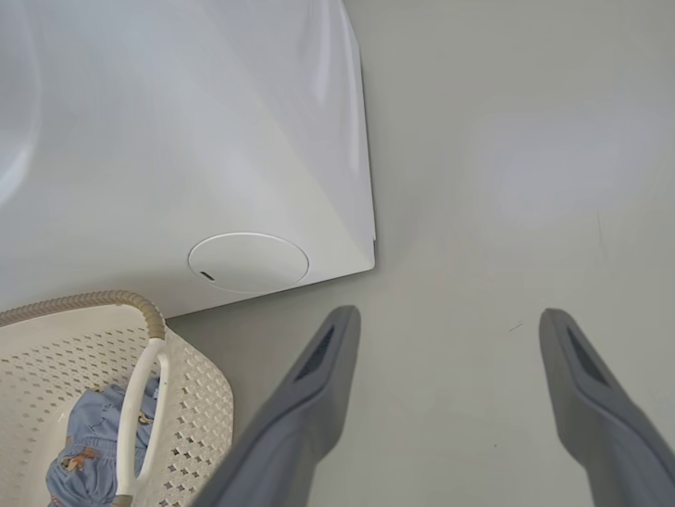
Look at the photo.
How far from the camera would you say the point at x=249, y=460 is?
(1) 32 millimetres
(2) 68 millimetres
2
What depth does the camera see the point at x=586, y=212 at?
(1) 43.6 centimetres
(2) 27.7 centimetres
1
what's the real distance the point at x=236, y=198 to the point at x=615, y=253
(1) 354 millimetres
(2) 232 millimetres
1
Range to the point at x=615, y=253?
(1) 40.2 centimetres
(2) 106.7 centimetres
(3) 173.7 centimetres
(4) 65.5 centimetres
1
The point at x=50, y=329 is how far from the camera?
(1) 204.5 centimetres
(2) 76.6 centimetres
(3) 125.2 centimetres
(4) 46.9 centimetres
4
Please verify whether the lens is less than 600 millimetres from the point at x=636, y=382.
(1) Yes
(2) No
1
